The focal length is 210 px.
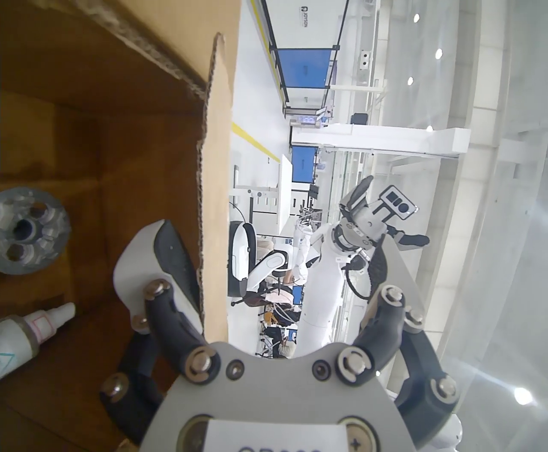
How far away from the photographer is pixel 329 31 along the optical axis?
9.073ft

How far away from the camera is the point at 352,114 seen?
5444mm

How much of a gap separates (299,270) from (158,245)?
1.844 metres

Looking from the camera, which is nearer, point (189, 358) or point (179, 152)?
point (189, 358)

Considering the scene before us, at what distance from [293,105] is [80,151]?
19.252 ft

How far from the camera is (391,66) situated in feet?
15.119

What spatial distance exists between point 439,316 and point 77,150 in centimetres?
642.4

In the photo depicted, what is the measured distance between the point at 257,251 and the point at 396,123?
5024mm

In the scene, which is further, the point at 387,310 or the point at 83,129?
the point at 83,129

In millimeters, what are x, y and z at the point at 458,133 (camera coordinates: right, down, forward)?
(3340, -1733, 3591)

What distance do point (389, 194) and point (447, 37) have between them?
5907mm

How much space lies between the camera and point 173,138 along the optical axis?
0.206 m

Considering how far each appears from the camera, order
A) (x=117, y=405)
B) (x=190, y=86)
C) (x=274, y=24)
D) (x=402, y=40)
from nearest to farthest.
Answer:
(x=117, y=405) → (x=190, y=86) → (x=274, y=24) → (x=402, y=40)

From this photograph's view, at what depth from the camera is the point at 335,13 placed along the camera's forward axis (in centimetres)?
245.8

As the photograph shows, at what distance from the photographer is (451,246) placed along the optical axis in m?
4.260

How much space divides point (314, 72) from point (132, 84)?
461.7cm

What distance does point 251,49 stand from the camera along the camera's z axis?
2484 mm

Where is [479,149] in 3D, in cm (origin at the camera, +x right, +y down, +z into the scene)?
(388.2, -150.7, 369.2)

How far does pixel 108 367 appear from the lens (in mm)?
155

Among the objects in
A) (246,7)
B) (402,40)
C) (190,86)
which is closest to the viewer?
(190,86)

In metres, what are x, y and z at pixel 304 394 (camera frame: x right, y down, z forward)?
(0.007, 0.047, 0.055)

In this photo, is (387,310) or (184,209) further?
(184,209)

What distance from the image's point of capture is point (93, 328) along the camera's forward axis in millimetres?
194
